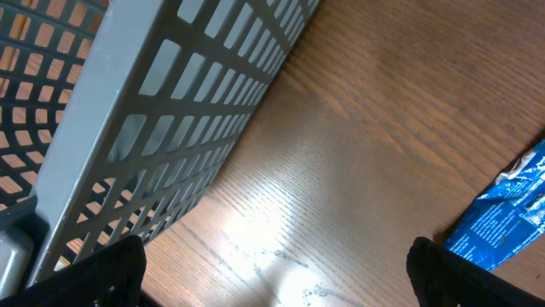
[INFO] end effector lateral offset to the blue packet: Right by 23 centimetres
